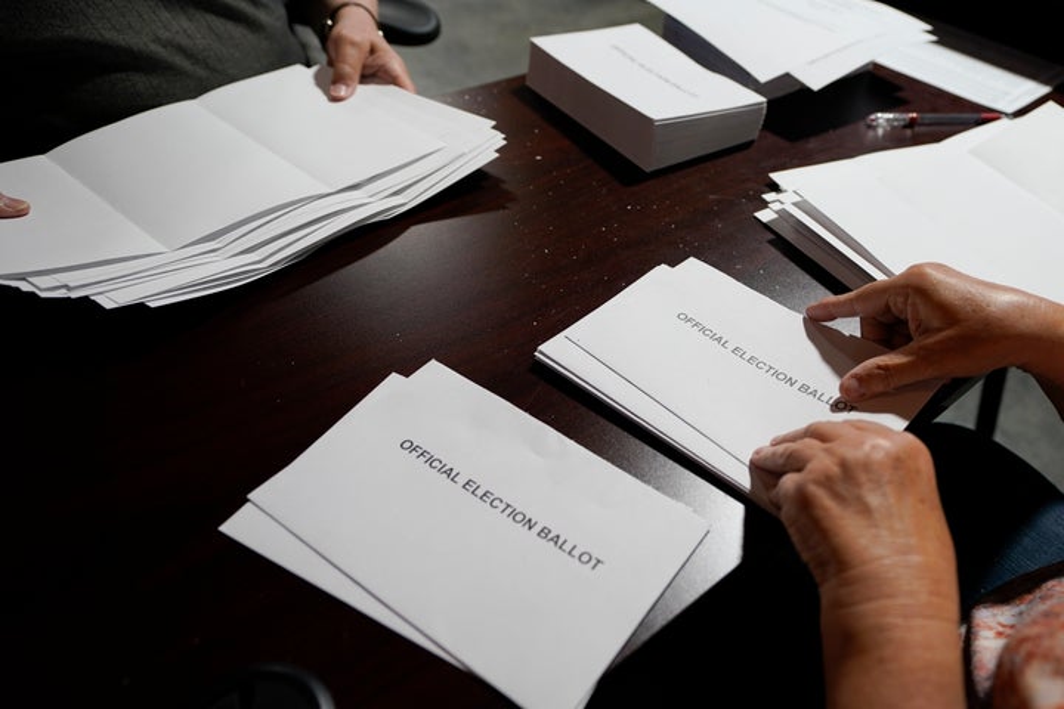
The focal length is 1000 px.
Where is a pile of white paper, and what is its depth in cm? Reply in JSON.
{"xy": [717, 368], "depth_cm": 57.7}
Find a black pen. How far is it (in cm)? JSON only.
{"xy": [928, 118], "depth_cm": 84.0}
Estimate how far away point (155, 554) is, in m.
0.487
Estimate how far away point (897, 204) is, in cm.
69.9
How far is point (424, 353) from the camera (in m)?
0.593
